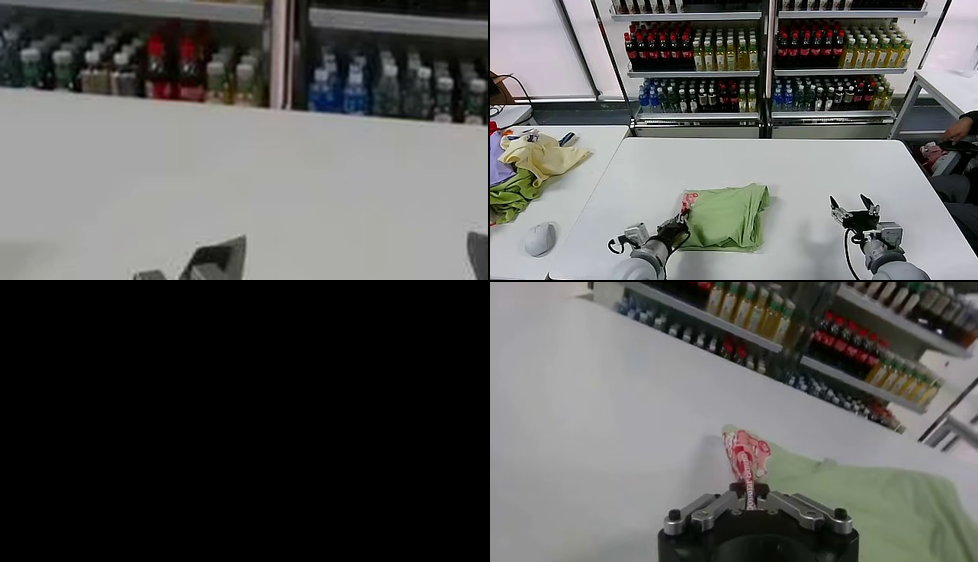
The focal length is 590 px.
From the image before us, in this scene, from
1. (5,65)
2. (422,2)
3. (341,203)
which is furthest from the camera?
(5,65)

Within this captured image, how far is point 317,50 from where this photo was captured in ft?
5.132

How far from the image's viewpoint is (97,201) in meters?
0.430

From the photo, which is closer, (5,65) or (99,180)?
(99,180)

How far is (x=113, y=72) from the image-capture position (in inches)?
58.52

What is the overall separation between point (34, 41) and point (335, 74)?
76.2 cm

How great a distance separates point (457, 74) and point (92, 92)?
908 mm

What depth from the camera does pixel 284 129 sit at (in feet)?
1.749

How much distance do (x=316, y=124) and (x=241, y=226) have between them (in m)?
0.179

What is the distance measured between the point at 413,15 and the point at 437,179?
0.925 metres

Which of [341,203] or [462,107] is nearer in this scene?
[341,203]

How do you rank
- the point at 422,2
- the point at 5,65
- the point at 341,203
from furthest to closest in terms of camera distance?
the point at 5,65 → the point at 422,2 → the point at 341,203

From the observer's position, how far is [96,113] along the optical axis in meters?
0.569

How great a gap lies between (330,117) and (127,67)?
1000mm

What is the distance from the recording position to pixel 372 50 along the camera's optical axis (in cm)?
153.7

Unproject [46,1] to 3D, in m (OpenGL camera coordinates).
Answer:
(-0.420, 0.305, -1.418)

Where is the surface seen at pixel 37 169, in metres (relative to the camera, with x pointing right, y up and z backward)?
(-0.149, -0.023, -0.476)

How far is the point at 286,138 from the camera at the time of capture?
20.37 inches

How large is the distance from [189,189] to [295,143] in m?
0.109

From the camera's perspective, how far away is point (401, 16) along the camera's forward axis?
4.203 ft

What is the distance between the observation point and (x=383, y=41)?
1545 mm

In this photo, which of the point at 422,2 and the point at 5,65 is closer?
the point at 422,2

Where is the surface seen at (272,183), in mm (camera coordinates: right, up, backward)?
(23, -33, -447)
